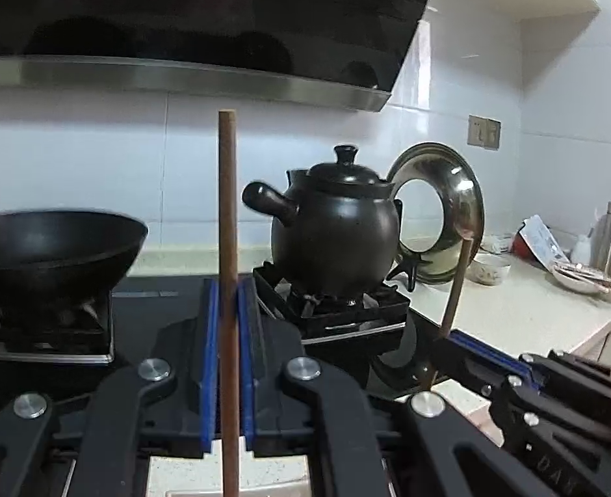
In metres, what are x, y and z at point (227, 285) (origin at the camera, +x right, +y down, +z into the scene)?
(-0.025, 0.012, 0.127)

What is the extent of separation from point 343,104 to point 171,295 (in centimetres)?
52.5

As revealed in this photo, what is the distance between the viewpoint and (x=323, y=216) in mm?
573

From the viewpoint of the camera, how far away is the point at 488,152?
3.982 feet

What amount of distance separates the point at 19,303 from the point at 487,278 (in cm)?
93.7

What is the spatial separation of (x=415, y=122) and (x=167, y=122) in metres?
0.66

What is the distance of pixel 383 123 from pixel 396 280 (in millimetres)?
398

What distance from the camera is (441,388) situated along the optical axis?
50.5cm

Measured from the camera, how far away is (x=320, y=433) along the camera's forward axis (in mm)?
69

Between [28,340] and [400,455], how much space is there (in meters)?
0.50

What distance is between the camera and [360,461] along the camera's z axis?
0.06 m

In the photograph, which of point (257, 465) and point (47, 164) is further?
point (47, 164)

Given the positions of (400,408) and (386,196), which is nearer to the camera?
(400,408)

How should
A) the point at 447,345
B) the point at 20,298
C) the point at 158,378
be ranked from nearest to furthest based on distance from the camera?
the point at 158,378
the point at 447,345
the point at 20,298

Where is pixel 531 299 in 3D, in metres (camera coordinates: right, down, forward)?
(0.534, 0.134, 0.833)

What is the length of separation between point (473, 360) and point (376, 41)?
0.72 m

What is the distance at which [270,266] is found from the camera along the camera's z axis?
703 mm

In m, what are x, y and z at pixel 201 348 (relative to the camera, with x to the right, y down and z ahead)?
(-0.023, 0.023, 0.089)

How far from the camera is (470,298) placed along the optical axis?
32.45 inches

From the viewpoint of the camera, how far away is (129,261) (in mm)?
452

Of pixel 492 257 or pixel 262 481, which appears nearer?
pixel 262 481

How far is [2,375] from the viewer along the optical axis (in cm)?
36.3

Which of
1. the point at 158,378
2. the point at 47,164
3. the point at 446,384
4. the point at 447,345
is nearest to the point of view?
the point at 158,378
